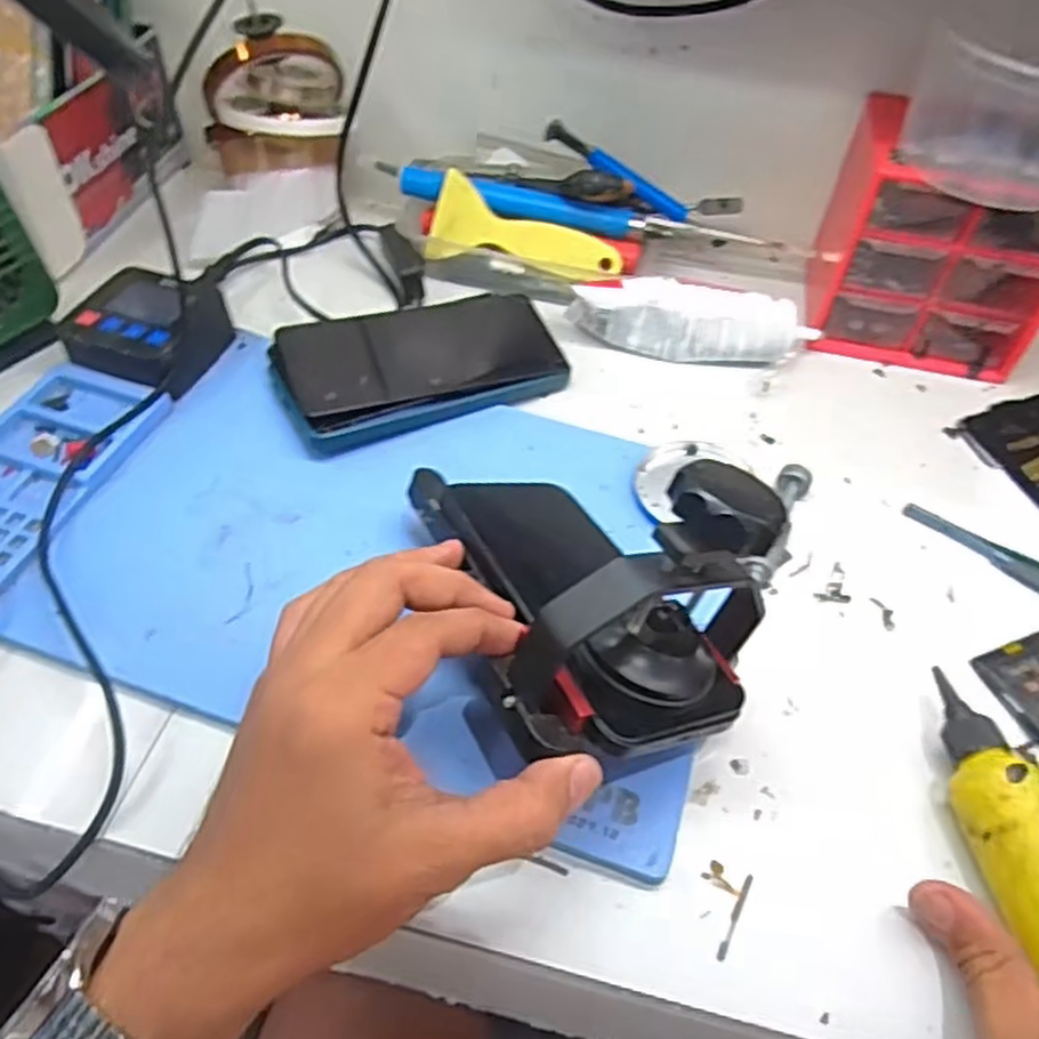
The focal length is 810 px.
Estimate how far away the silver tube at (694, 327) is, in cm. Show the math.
Edge pixels: (574, 298), (819, 338)
Real size ≈ 15.2 cm
Apparent size = √((819 − 574)² + (338 − 298)²) = 248 px
Distance = focal length × real size ÷ apparent size = 810 × 15.2 ÷ 248 = 49.6 cm
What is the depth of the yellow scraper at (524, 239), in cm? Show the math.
Edge pixels: (433, 212), (624, 266)
Real size ≈ 12.9 cm
Apparent size = √((624 − 433)² + (266 − 212)²) = 198 px
Distance = focal length × real size ÷ apparent size = 810 × 12.9 ÷ 198 = 52.8 cm
